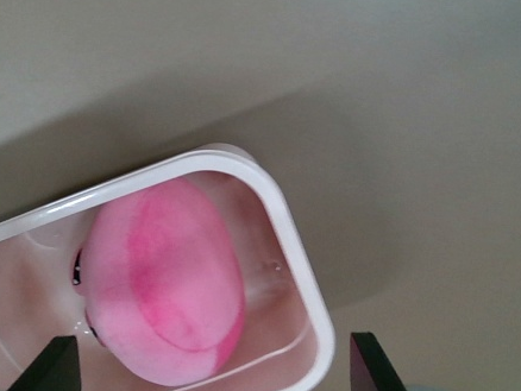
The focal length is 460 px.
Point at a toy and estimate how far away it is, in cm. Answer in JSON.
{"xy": [167, 281], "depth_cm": 37.4}
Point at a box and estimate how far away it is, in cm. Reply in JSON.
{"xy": [297, 257], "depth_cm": 35.7}
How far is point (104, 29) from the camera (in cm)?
45.0
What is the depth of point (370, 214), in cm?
49.8
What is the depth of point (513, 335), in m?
0.54
